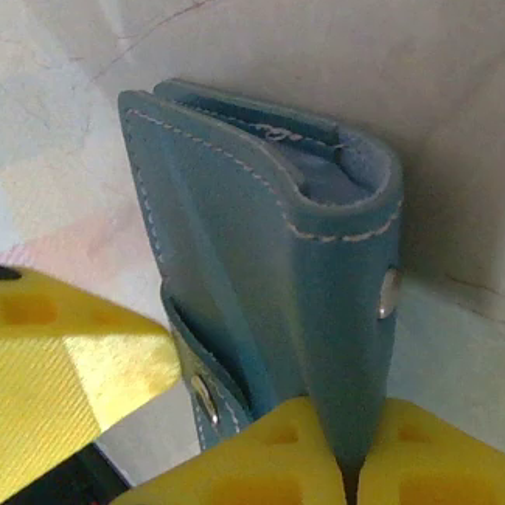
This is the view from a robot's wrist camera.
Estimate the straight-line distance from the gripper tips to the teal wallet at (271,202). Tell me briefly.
From the end effector fingertips to the teal wallet at (271,202) it is 42 millimeters.
